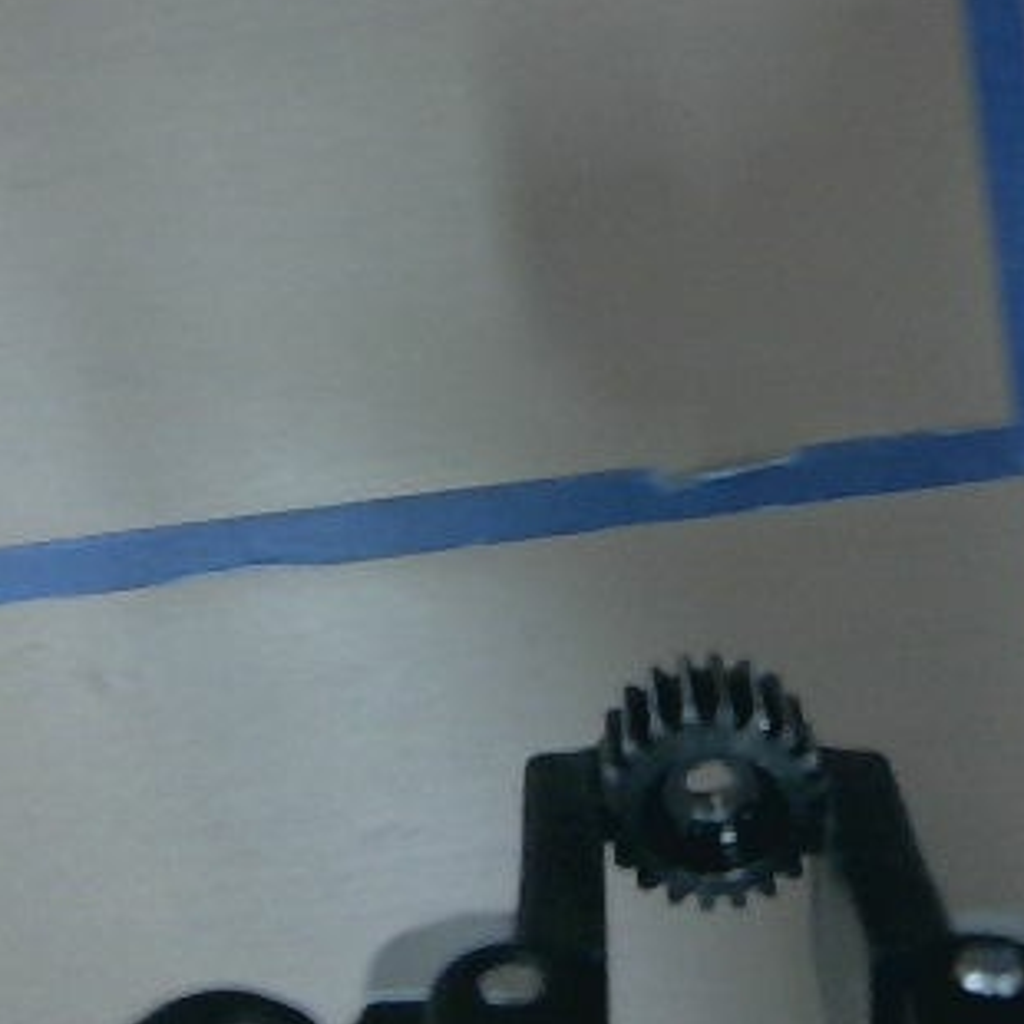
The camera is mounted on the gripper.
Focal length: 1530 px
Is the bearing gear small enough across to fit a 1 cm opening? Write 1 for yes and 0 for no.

0

